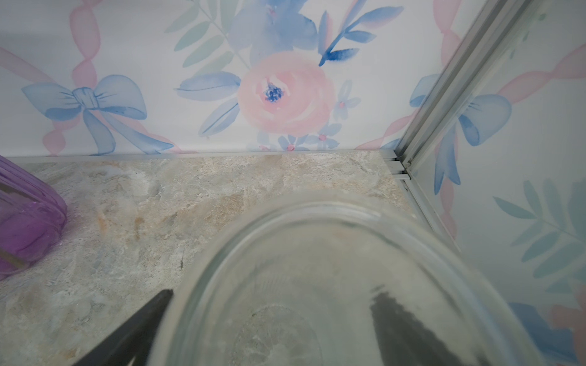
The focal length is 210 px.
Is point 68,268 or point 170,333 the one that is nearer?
point 170,333

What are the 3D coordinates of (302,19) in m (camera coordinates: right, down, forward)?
(0.010, -0.177, 0.243)

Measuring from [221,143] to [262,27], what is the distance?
0.17 metres

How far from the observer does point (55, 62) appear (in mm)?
224

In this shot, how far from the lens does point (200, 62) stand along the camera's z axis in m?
0.26

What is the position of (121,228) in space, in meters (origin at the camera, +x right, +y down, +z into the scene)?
(-0.210, 0.052, 0.240)

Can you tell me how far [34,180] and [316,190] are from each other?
32.7 cm

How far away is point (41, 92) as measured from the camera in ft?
0.80

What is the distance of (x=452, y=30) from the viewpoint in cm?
28.0

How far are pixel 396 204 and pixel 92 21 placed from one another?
1.394ft

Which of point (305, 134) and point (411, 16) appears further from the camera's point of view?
point (305, 134)

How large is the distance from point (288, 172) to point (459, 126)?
0.863 feet

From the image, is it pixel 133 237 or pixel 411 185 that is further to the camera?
pixel 411 185

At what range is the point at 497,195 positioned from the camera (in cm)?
29.0

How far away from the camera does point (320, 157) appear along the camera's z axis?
0.36 m

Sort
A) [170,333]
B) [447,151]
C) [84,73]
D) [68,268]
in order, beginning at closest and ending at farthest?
1. [170,333]
2. [68,268]
3. [84,73]
4. [447,151]

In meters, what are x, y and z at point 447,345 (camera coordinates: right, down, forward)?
(0.130, 0.130, 0.192)

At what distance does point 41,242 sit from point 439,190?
1.749ft

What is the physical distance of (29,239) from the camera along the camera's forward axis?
0.19 m

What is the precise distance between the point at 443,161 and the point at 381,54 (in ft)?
0.64

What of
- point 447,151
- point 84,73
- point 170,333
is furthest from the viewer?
point 447,151

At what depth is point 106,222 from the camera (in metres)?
0.24

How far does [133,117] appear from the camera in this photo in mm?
289
